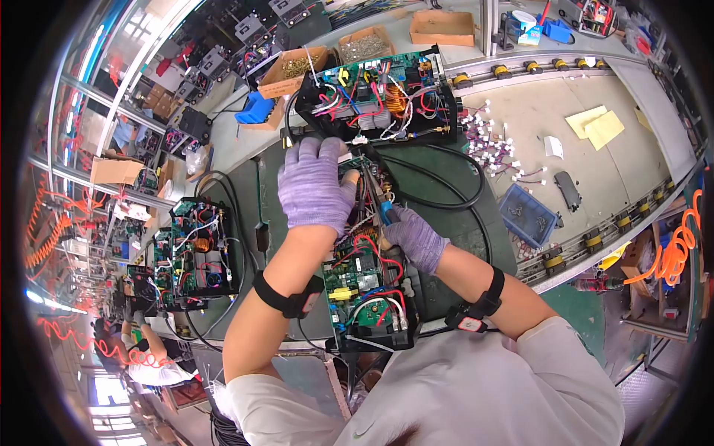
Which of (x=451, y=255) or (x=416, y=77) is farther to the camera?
(x=416, y=77)

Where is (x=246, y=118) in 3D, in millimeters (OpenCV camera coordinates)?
(-426, -361, 647)

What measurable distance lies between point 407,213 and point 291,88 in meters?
0.534

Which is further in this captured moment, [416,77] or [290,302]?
[416,77]

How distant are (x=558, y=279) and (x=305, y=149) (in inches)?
21.38

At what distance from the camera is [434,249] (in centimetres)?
28.7

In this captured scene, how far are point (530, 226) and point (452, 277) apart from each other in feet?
1.104

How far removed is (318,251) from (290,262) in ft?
0.117

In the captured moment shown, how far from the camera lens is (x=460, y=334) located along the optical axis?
359 mm

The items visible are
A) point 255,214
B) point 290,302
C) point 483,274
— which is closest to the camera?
point 290,302

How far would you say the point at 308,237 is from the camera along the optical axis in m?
0.256

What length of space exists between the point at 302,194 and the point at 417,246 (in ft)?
0.505

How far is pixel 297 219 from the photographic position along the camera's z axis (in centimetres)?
25.7

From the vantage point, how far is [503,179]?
1.702ft

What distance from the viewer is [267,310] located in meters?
0.247

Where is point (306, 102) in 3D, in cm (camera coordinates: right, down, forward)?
(-13.1, -24.6, 40.8)

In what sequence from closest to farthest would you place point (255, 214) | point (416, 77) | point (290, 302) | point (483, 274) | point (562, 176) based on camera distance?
point (290, 302) → point (483, 274) → point (416, 77) → point (562, 176) → point (255, 214)

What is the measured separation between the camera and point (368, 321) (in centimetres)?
32.2

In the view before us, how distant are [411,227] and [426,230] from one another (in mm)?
22

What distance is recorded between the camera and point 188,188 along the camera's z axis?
0.913 m

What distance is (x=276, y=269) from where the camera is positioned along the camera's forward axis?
0.840 feet

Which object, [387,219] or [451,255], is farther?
[387,219]

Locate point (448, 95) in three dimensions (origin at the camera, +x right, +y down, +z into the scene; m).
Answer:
(0.132, -0.213, 0.326)
